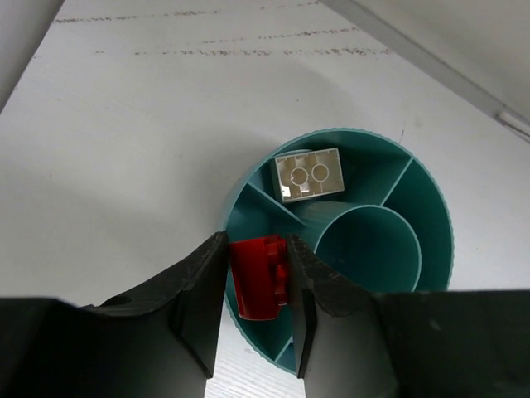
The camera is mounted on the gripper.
Sorting items by how far they are from the camera, farthest first, does the pale lilac brick at (310, 174) come after the glossy red brick at (256, 286)? Format: JSON
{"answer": "no"}

Would a camera move just long enough to touch the glossy red brick at (256, 286) be too short to touch the pale lilac brick at (310, 174)? Format: JSON
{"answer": "yes"}

